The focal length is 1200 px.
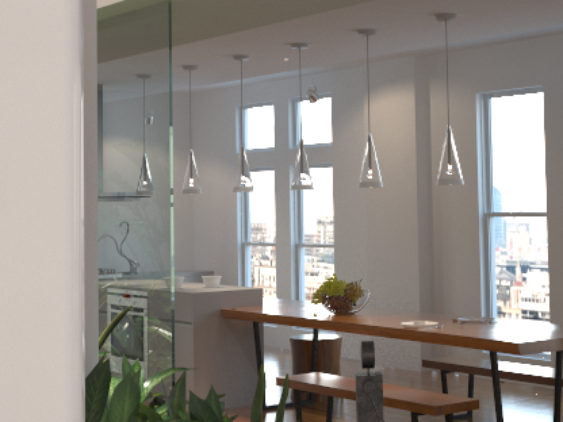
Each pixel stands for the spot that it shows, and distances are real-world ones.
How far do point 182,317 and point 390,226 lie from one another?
8.63 ft

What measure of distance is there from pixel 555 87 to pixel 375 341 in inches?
116

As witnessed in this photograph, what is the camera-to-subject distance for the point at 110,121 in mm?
5210

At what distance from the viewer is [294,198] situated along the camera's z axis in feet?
39.5

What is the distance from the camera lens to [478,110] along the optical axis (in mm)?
9863

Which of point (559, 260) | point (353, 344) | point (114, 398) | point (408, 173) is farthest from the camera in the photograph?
point (353, 344)

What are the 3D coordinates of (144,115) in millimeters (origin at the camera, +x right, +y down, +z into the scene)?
(-568, -395, 4964)

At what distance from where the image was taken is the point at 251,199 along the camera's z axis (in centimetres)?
1281

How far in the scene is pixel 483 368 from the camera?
764cm

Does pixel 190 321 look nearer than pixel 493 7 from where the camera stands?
No

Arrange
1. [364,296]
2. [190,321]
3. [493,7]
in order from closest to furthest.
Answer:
1. [493,7]
2. [364,296]
3. [190,321]

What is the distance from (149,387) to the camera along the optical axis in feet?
14.9

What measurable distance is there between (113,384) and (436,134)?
6429 mm

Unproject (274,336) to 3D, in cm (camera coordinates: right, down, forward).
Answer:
(-7, 126, 1229)

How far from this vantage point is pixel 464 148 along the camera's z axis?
9.96m

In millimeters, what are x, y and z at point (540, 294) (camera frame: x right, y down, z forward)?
(2031, 650, 9426)

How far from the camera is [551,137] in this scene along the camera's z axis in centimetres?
918

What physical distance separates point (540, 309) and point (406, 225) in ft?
4.92

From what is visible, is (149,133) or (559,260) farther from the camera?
(559,260)

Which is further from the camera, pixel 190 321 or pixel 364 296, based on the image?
pixel 190 321

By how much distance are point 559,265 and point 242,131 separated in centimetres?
463

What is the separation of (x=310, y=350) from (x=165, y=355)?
4121mm

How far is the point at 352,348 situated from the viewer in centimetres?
1125
